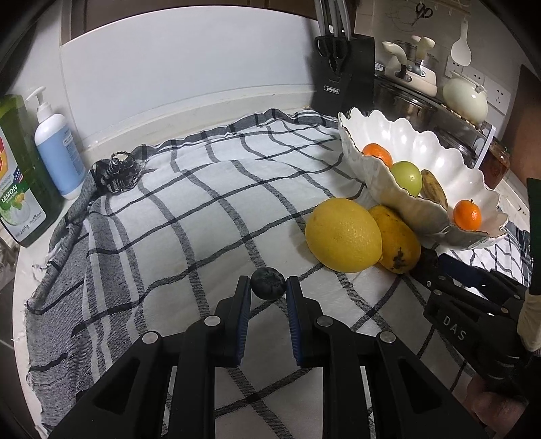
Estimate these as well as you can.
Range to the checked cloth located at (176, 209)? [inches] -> About 8.0 inches.
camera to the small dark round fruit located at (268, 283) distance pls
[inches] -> About 4.6 inches.
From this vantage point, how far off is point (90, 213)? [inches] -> About 6.7 inches.
